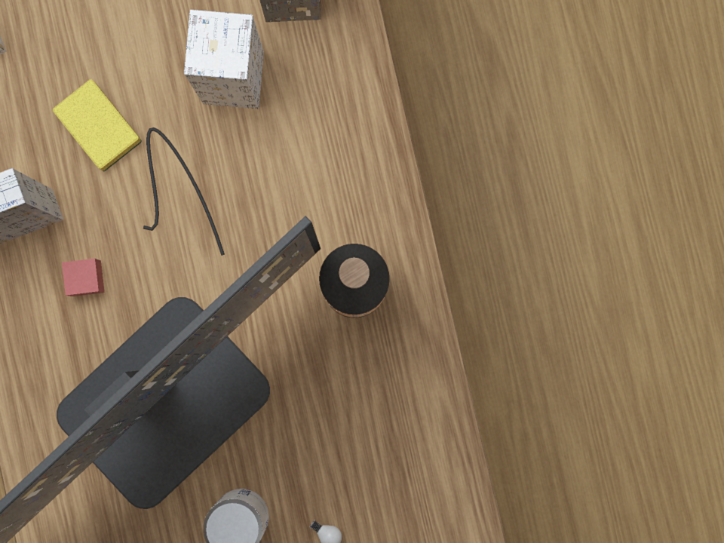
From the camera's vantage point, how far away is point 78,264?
1.623 meters

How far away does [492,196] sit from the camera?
2312 millimetres

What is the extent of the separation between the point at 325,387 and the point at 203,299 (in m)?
0.182

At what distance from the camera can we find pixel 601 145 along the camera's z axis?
231.7 centimetres

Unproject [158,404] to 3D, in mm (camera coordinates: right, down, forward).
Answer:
(-243, 159, 1643)

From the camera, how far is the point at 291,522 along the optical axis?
64.80 inches

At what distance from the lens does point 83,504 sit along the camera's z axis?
164.6cm

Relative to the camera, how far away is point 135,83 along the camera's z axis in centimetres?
167.5

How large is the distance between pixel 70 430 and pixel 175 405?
0.421ft

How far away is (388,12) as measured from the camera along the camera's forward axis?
2329 mm

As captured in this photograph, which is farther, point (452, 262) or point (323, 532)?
point (452, 262)

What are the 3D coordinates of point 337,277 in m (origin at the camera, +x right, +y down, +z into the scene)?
(-0.025, 0.007, 1.429)

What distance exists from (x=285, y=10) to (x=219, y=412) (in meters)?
0.484

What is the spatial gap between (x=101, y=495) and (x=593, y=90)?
1.134m

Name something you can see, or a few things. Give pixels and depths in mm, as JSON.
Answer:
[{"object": "bottle", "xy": [354, 280], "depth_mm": 1361}, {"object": "bulb", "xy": [326, 532], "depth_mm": 1621}]

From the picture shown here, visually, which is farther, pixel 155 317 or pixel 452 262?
pixel 452 262

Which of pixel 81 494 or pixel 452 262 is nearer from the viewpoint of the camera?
pixel 81 494

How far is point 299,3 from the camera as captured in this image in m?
1.596
